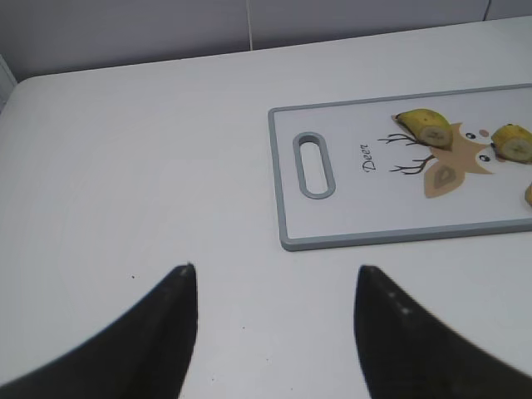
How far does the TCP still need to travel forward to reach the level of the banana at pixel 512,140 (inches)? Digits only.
13.4
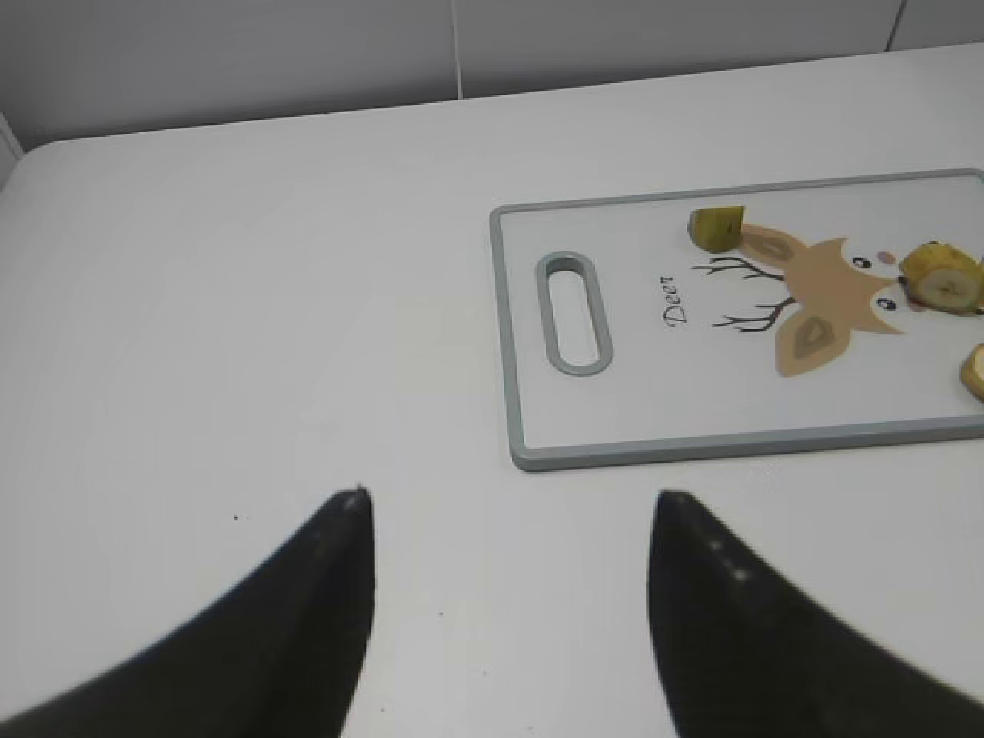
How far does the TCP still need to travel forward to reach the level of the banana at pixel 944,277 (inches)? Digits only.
13.3
